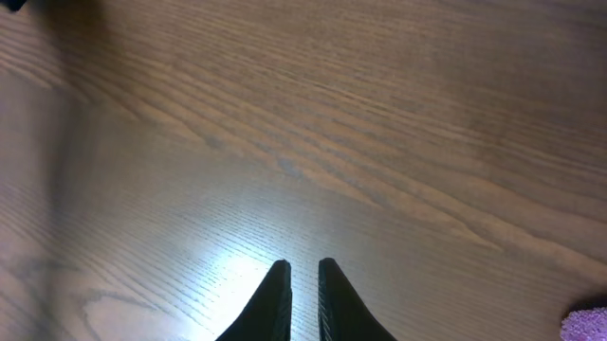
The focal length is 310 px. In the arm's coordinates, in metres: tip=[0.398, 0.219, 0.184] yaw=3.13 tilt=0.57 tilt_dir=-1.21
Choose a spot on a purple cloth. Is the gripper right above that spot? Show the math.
Purple cloth: pixel (584, 323)
Where the gripper would land: (348, 227)
Offset right in the picture ≈ 0.173 m
Offset up in the picture ≈ -0.064 m
Picture right, in the arm's axes = (cos(yaw), sin(yaw)) = (cos(3.13), sin(3.13)) = (-1.000, 0.012)
Picture up, in the arm's axes = (-sin(yaw), cos(yaw)) = (-0.012, -1.000)
Move = offset right · picture right + offset up · picture up = 0.173 · (-1.000, 0.012) + (-0.064) · (-0.012, -1.000) = (-0.172, 0.066) m
New position = tip + move = (0.398, 0.219) + (-0.172, 0.066) = (0.226, 0.285) m
Length of the move = √((-0.172)² + 0.066²) = 0.184 m
Lined up (within 0.02 m)? 0.184 ≥ 0.02, so no
